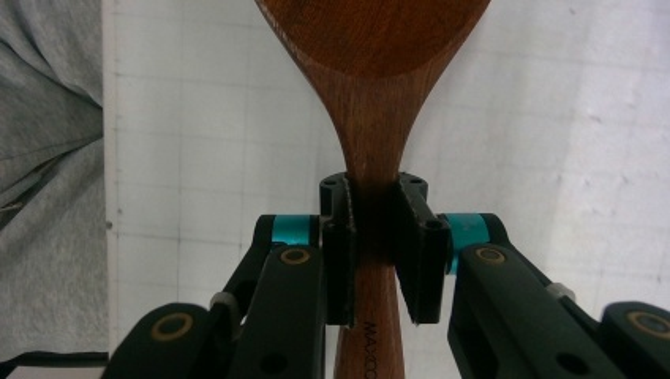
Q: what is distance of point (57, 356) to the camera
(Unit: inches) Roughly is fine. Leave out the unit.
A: 9
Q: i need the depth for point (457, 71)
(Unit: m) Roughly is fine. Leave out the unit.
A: 0.12
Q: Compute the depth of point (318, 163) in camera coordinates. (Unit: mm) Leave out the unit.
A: 126
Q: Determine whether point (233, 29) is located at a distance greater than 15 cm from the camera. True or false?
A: False
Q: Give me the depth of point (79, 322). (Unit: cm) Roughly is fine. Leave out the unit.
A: 22
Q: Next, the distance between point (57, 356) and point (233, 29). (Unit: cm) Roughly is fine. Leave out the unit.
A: 24
